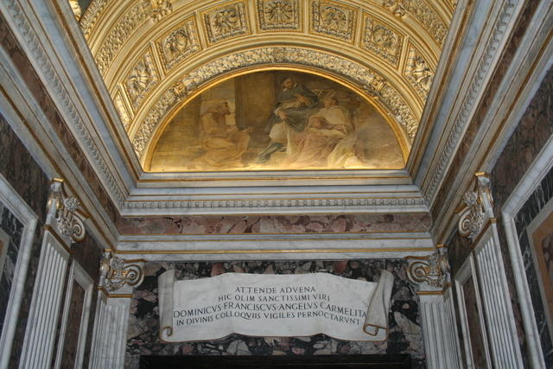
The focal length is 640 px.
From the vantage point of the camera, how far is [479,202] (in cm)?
636

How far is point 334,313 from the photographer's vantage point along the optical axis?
25.7 ft

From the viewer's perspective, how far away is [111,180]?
7.96 m

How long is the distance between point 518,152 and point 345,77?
454 cm

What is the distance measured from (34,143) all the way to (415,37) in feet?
16.6

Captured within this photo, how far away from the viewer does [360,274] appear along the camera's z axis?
8.11m

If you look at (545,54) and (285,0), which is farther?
(285,0)

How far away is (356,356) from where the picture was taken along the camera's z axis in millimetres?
7590

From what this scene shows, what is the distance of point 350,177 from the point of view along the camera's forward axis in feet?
28.1

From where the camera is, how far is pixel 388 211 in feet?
27.7

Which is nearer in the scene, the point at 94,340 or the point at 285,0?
the point at 94,340

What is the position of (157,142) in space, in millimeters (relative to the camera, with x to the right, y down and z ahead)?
(-1713, -611, 9297)

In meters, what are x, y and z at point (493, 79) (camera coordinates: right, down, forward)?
(1.97, -0.95, 5.83)

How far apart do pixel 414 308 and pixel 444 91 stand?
2.75 m

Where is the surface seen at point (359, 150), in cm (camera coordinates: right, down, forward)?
(118, -48, 909)

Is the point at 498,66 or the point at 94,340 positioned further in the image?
the point at 94,340

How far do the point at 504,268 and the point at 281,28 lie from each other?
528 centimetres

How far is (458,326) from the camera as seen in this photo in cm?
721

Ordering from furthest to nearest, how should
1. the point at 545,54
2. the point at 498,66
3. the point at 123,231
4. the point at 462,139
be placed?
1. the point at 123,231
2. the point at 462,139
3. the point at 498,66
4. the point at 545,54

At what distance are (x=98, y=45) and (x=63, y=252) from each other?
260 cm

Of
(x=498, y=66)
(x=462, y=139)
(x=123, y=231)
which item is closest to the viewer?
(x=498, y=66)

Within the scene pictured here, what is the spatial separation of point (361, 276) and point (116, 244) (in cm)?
317

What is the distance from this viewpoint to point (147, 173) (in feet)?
28.7
